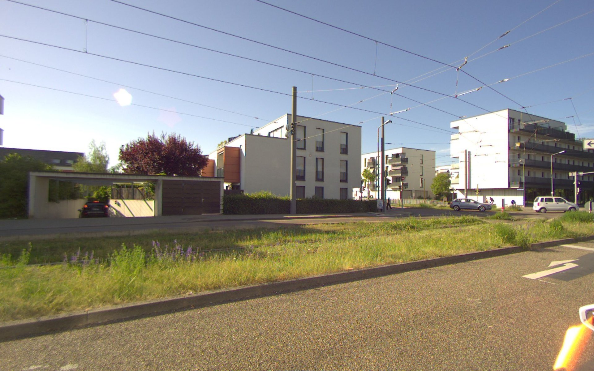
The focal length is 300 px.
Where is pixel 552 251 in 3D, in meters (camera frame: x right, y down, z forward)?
(6.41, 1.56, 7.72)

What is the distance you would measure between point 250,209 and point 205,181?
3.80 meters

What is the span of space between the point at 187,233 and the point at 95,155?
5051 centimetres

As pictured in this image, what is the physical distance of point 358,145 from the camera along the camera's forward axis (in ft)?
112

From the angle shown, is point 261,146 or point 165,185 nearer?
point 165,185

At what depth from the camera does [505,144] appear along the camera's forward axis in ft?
174

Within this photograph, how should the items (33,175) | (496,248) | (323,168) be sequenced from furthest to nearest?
(323,168)
(33,175)
(496,248)

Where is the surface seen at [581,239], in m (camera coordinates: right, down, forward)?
(9.13, 1.60, 9.86)

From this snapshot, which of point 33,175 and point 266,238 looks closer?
point 266,238

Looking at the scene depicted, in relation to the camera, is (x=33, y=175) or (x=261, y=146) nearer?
(x=33, y=175)

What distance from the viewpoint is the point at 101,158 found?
50214 millimetres

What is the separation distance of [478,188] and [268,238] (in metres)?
60.4

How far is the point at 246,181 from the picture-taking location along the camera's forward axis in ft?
88.2

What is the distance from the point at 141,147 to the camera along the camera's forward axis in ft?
91.6

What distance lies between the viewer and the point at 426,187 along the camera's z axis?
7936 cm

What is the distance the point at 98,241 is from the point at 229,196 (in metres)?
13.3

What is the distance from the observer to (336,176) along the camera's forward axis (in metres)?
32.2

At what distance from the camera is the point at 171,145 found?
27.3 meters

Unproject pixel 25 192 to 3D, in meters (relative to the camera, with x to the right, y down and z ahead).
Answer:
(-16.25, 0.27, 18.09)

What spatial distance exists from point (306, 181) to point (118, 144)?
1975 centimetres

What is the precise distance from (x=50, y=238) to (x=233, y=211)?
44.6 feet

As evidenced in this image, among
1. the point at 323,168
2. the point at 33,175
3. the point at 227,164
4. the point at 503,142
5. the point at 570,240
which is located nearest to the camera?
the point at 570,240

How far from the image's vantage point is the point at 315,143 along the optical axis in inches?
1225
